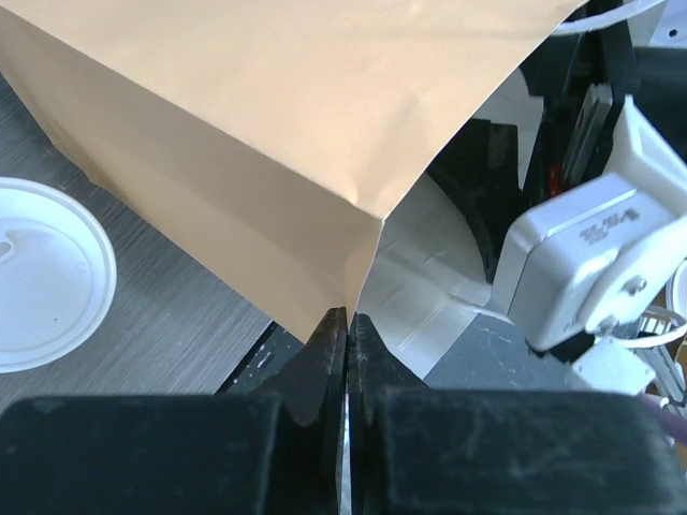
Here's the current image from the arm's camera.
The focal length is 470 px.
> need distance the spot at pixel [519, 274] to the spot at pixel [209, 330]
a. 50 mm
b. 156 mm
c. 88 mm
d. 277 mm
d. 277 mm
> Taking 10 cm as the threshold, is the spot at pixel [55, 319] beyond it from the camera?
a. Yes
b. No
a. Yes
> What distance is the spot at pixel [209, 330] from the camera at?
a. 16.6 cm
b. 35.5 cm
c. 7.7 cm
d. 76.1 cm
b. 35.5 cm
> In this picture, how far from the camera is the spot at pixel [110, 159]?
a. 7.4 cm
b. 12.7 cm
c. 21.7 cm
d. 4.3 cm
c. 21.7 cm
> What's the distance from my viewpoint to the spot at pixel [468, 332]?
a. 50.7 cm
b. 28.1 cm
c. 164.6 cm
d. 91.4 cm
a. 50.7 cm
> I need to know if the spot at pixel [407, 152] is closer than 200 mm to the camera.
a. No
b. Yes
b. Yes
